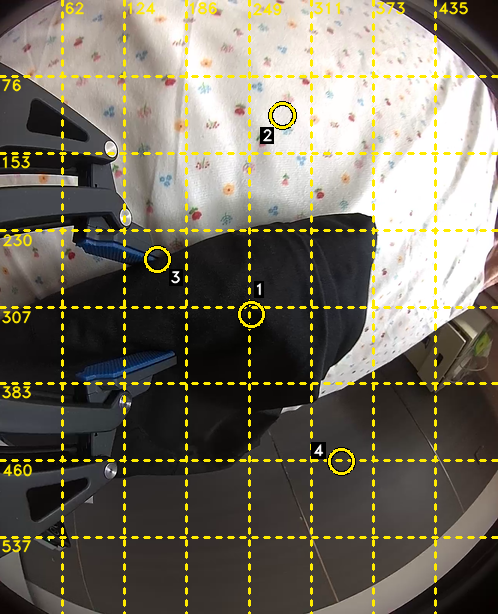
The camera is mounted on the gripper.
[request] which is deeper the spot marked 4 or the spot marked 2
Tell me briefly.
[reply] It's the spot marked 4.
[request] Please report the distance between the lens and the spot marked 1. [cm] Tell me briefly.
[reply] That's 11.7 cm.
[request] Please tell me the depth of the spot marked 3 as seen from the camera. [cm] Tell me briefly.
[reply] 11.3 cm or so.
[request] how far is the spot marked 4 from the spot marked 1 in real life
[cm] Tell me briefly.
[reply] ~101.2 cm
